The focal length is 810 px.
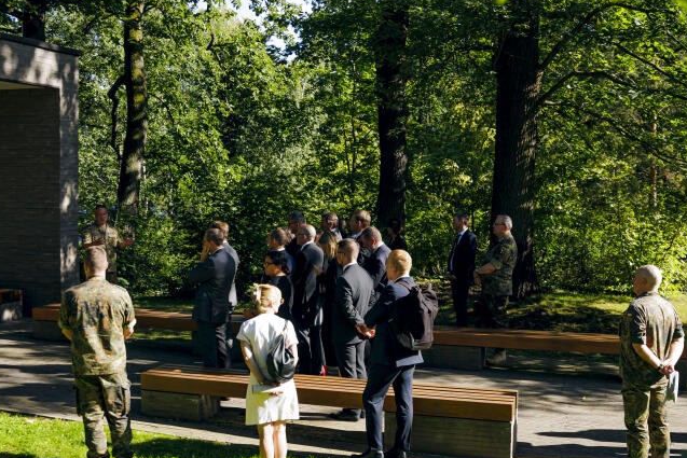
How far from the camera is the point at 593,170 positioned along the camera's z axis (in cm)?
1906

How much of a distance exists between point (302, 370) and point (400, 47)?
7.19 m

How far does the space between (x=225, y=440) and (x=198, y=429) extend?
58 centimetres

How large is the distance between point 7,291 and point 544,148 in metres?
12.2

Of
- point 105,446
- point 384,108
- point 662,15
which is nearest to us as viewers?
point 105,446

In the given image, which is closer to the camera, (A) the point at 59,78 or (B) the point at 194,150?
(A) the point at 59,78

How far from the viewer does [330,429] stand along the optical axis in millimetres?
8999

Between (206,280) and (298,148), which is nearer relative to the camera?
(206,280)

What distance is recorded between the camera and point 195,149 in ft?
85.6

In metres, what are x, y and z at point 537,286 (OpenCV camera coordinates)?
(4.23, 1.24, 17.84)

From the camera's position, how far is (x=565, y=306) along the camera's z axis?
16.5 meters

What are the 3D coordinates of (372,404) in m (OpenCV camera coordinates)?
(0.28, 1.67, 7.79)

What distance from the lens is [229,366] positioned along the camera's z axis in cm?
1117

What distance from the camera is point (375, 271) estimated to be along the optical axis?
10776 mm

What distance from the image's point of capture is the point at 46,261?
1522 centimetres

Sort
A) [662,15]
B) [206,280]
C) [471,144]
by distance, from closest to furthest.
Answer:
[206,280] < [662,15] < [471,144]

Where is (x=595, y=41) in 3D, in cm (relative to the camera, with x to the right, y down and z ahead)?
(459, -342, 1479)

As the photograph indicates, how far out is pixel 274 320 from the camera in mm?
7171

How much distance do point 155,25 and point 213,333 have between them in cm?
1345

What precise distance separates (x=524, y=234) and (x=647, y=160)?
12.6 ft

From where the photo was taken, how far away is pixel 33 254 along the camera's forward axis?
603 inches

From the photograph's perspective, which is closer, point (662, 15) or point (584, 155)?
point (662, 15)

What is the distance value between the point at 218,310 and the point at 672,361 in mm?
5659
